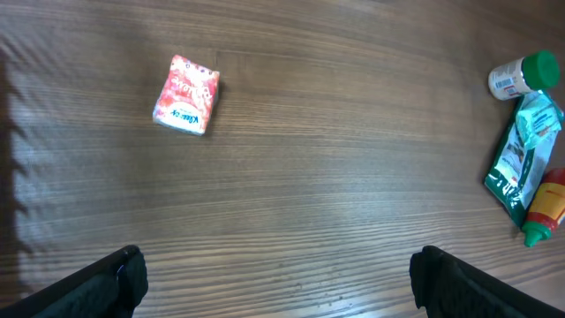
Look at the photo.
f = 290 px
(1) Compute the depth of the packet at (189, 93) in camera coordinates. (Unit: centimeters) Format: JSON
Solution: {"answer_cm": 30}
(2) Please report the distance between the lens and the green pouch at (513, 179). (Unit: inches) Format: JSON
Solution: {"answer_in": 21}
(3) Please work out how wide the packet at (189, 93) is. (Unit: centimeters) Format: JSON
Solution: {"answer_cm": 5}
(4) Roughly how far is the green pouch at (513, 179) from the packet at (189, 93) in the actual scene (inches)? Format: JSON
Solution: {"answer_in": 23}
